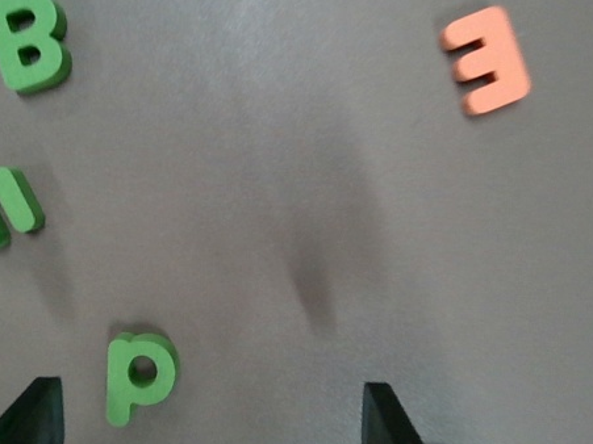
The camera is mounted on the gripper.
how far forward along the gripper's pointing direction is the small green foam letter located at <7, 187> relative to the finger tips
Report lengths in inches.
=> 0.7 in
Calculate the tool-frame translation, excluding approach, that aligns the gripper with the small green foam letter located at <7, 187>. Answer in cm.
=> 7.2 cm left / 7.0 cm up
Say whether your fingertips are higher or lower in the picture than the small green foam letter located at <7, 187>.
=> lower
